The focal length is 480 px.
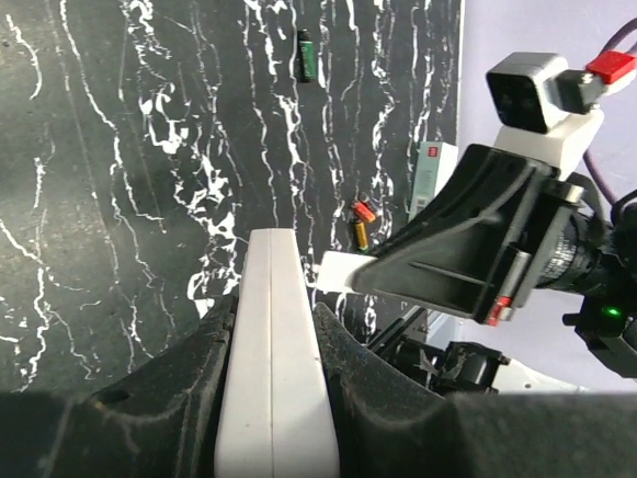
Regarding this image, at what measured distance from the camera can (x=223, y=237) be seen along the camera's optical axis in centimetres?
37.1

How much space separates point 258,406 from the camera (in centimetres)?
7.8

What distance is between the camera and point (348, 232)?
0.53 meters

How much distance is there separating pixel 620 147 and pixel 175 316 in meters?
0.66

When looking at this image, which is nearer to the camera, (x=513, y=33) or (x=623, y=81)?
(x=623, y=81)

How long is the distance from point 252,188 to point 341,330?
0.29 metres

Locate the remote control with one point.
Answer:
(275, 345)

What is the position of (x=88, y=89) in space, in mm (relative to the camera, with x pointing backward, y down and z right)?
(-263, -86, -132)

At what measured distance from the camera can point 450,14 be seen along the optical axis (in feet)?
2.15

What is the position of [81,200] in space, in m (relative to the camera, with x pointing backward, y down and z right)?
(-0.270, -0.023, -0.140)

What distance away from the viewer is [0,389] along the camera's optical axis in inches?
9.73

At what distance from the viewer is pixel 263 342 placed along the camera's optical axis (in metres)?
0.10

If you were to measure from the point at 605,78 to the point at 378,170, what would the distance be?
0.997 feet

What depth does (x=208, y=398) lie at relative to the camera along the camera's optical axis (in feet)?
0.26

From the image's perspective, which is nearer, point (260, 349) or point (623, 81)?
point (260, 349)

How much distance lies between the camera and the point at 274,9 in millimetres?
376

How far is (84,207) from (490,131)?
0.67 metres

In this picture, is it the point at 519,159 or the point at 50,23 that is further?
the point at 519,159

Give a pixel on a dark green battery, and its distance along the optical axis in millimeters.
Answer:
(305, 56), 410 millimeters
